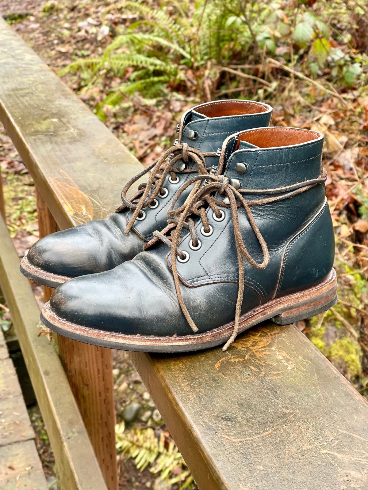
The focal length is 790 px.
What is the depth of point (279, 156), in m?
0.783
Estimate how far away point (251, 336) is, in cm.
80.2
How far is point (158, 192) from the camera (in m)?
0.881
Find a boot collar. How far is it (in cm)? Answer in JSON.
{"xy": [273, 157], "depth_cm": 78.2}
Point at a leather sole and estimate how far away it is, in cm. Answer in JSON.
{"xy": [210, 337], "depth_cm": 77.2}
